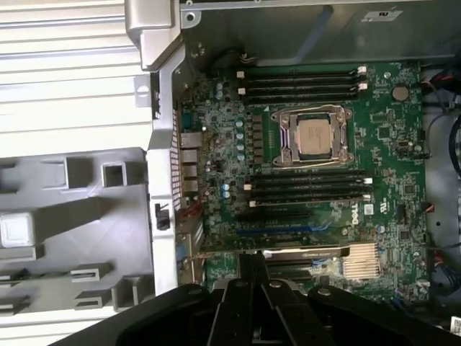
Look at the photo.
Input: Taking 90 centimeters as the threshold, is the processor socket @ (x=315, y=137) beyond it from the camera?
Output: Nope.
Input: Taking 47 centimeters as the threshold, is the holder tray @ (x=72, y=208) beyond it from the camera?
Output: Nope.
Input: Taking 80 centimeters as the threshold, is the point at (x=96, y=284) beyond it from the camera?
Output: Nope.
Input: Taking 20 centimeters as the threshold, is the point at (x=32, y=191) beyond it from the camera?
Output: Yep.
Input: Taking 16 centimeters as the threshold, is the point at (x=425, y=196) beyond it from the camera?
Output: Yep.
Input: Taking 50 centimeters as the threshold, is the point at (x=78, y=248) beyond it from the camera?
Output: Nope.
